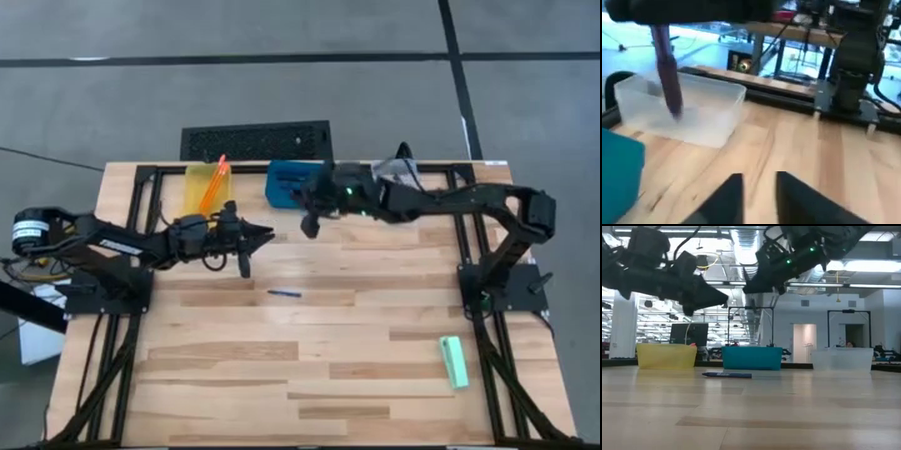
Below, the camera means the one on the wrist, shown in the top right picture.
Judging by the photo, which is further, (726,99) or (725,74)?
(725,74)

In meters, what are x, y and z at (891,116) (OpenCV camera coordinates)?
(0.280, 0.009, 0.615)

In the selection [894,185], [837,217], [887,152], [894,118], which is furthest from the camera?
[894,118]

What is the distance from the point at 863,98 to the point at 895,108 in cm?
7.6

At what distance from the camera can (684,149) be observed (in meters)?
0.422

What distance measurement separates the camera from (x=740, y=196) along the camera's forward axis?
0.268ft

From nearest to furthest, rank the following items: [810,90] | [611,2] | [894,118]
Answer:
1. [611,2]
2. [894,118]
3. [810,90]

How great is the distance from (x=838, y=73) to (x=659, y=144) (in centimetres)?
36.5

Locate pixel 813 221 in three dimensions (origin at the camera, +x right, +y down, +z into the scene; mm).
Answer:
(14, 26, 68)

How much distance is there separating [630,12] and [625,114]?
0.342 meters

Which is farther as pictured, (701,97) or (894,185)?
(701,97)

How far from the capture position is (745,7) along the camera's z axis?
0.549ft

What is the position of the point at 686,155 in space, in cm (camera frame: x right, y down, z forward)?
(-9.3, 6.1, 41.0)

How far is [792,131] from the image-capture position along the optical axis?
0.533m

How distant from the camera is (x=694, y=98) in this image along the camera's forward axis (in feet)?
1.764

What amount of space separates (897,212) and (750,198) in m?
0.187

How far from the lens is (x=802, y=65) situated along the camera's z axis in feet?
10.374

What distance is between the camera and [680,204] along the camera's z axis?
31.7cm

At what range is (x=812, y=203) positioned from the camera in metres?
0.078

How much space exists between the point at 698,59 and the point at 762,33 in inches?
69.22

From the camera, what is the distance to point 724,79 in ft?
2.290

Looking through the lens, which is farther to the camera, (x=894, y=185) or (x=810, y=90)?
(x=810, y=90)

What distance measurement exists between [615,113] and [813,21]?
1.591 m
